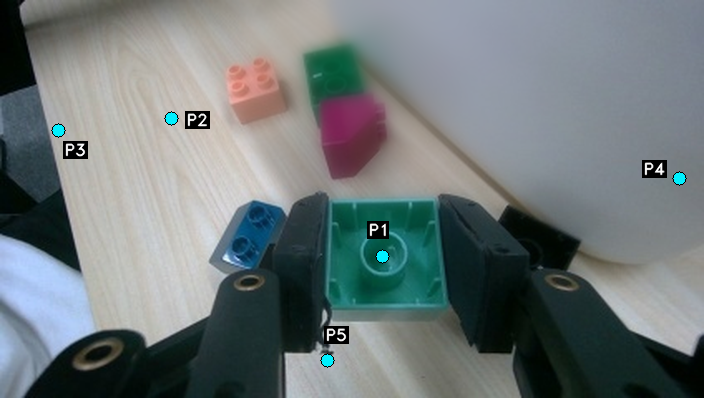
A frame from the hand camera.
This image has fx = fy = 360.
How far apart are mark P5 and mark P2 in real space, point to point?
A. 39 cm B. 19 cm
B.
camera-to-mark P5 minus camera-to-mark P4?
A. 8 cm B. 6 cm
B.
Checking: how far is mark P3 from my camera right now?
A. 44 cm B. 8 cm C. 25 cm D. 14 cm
C.
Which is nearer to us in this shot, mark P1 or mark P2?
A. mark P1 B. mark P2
A.
